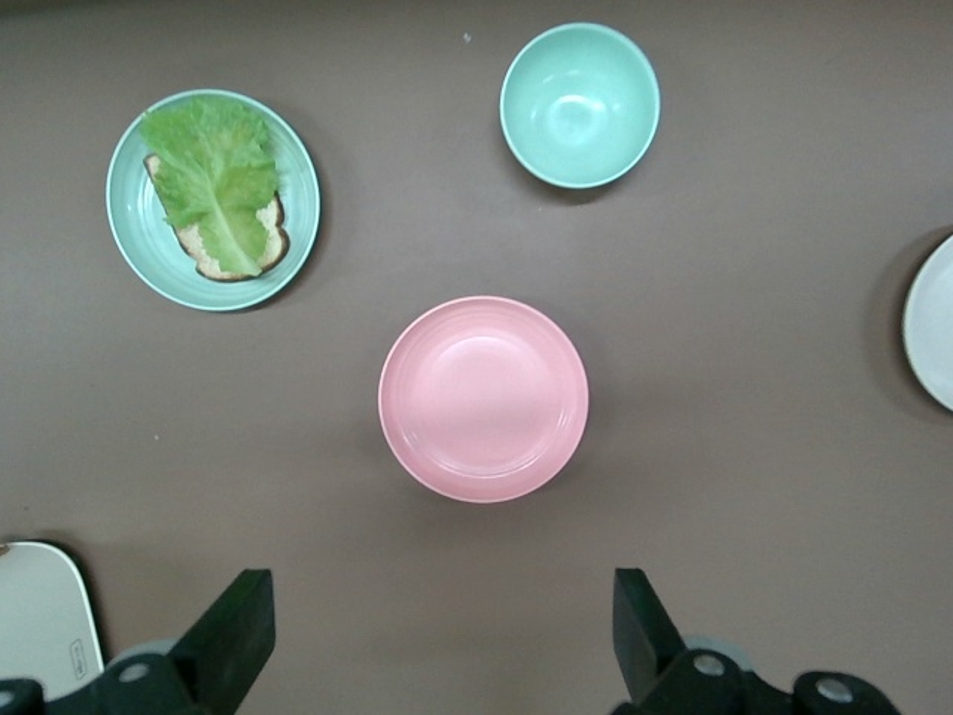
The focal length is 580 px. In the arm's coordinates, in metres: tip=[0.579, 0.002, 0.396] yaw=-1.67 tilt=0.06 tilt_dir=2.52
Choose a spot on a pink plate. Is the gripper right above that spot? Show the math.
Pink plate: pixel (484, 391)
Going straight down, the gripper lands at: (484, 368)
Error right in the image ≈ 0.000 m
Error up in the image ≈ -0.022 m
Image right, in the arm's axes = (cos(yaw), sin(yaw)) = (cos(-1.67), sin(-1.67)) = (-0.099, -0.995)
Image up, in the arm's axes = (-sin(yaw), cos(yaw)) = (0.995, -0.099)
Move = error right × image right + error up × image up = 0.000 × (-0.099, -0.995) + (-0.022) × (0.995, -0.099) = (-0.022, 0.002) m
New position = tip + move = (0.579, 0.002) + (-0.022, 0.002) = (0.557, 0.004) m
Length of the move = √((-0.022)² + 0.002²) = 0.022 m
Lined up (within 0.02 m)? 0.022 ≥ 0.02, so no
